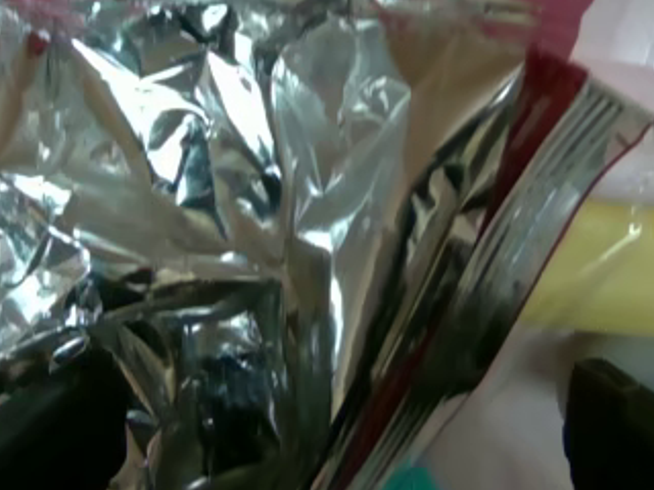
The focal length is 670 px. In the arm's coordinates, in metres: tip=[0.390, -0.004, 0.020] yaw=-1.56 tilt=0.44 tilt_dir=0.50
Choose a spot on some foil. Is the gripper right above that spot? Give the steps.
Foil: at (162, 170)
Going straight down, the gripper lands at: (361, 347)
Error right in the image ≈ -0.016 m
Error up in the image ≈ 0.032 m
Image right, in the arm's axes = (cos(yaw), sin(yaw)) = (cos(-1.56), sin(-1.56)) = (0.011, -1.000)
Image up, in the arm's axes = (-sin(yaw), cos(yaw)) = (1.000, 0.011)
Move = error right * image right + error up * image up = -0.016 * (0.011, -1.000) + 0.032 * (1.000, 0.011) = (0.032, 0.016) m
Goal = tip + move = (0.390, -0.004) + (0.032, 0.016) = (0.422, 0.012) m
Length of the move = sqrt(0.032^2 + 0.016^2) = 0.036 m
Lined up (within 0.02 m)? 0.036 >= 0.02, so no
